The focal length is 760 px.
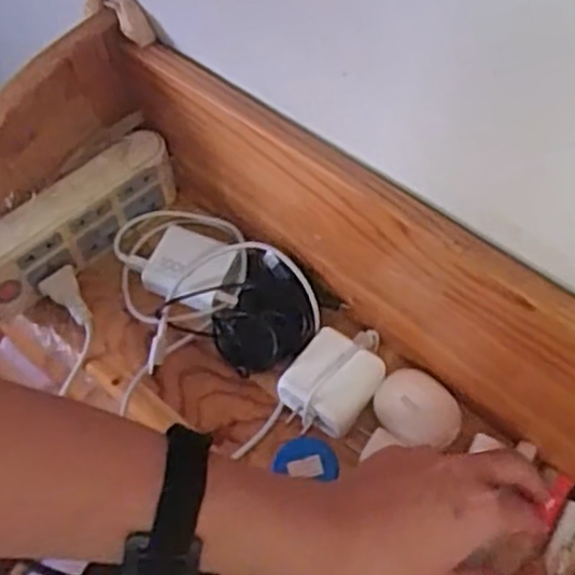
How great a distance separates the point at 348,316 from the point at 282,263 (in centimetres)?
6.0

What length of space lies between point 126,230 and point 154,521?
10.02 inches

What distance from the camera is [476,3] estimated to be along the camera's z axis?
1.691ft

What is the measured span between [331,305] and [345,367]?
0.184 ft

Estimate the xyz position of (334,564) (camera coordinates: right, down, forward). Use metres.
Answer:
(0.024, 0.132, 0.389)

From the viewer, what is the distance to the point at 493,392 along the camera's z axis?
502 millimetres

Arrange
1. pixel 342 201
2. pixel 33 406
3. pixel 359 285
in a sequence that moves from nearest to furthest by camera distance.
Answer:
pixel 33 406 → pixel 342 201 → pixel 359 285

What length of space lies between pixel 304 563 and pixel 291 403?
149mm

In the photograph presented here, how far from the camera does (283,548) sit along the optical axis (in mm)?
389

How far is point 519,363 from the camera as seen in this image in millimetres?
446

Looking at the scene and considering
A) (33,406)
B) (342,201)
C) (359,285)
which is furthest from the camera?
(359,285)

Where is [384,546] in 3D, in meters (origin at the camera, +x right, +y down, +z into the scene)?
(0.049, 0.125, 0.390)

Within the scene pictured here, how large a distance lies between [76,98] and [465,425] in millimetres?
337

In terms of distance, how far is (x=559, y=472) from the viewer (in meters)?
0.510

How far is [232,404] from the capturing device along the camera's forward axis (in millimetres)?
545

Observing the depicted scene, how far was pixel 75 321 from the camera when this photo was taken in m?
0.556

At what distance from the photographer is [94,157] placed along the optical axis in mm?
536

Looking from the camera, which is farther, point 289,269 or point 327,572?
point 289,269

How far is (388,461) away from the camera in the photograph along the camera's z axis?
1.473ft

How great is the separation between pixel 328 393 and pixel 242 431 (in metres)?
0.071

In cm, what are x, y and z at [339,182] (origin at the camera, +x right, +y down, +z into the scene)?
(3.0, -6.1, 43.4)

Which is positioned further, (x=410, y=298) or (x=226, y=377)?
(x=226, y=377)
